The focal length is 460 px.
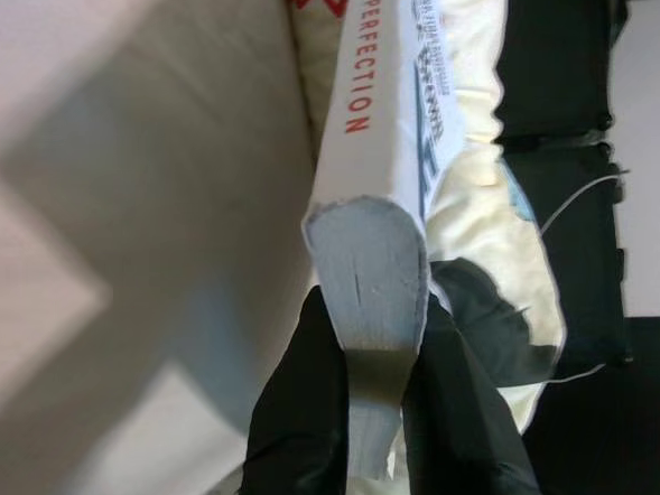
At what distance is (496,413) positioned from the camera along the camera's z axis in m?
0.07

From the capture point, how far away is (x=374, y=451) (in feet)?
0.34

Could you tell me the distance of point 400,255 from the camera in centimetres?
6.4

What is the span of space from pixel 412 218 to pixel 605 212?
94.7 centimetres

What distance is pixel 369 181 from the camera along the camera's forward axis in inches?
2.45

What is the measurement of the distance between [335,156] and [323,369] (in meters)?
0.03

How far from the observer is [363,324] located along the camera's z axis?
0.07 m

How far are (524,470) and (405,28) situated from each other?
0.272 feet

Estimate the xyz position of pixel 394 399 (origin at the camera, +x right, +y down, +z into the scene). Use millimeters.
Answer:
(12, 27, 83)

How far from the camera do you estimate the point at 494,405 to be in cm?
7.0

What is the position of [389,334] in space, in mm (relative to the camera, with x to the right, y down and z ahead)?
(9, 13, 71)

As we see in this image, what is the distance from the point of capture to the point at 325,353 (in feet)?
0.24

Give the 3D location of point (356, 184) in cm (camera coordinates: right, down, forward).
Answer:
(0.4, -0.9, 6.2)

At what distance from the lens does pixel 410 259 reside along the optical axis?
64mm

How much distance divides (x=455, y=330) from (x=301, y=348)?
0.03 meters

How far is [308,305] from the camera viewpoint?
8.5 cm
